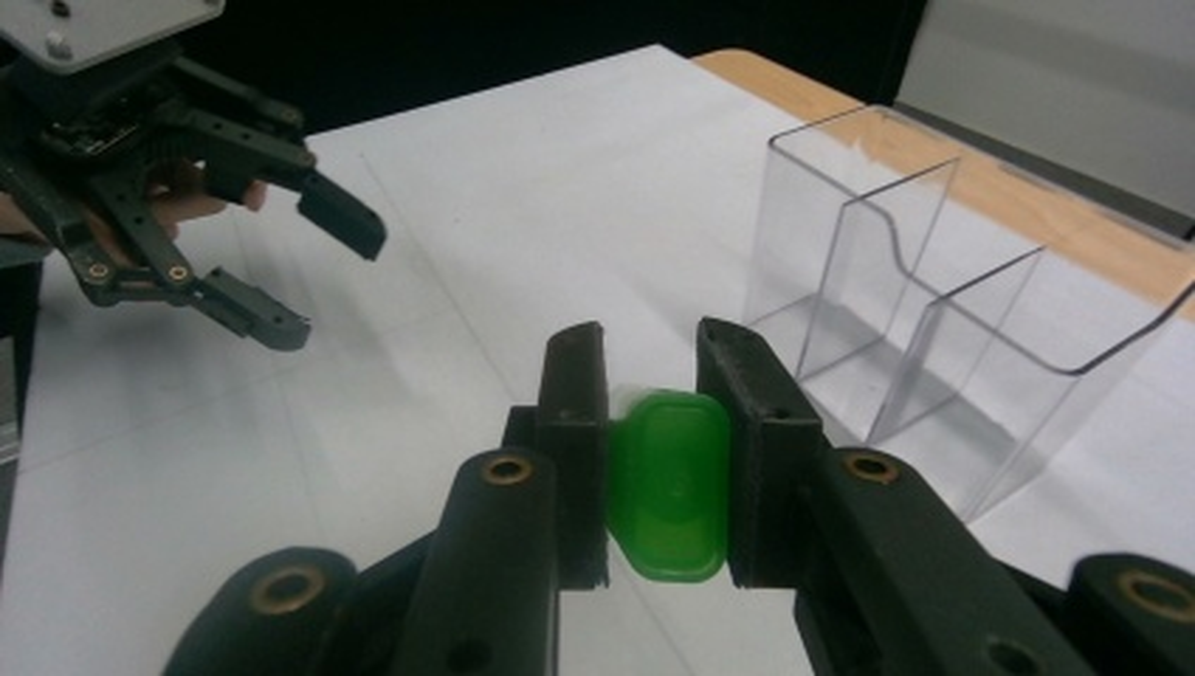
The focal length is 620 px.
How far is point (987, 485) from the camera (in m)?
0.207
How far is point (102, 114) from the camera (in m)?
0.221
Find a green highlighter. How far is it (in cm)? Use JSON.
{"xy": [669, 440], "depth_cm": 8.4}
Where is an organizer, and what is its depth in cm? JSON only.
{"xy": [956, 308], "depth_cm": 18.5}
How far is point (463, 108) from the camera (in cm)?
49.3
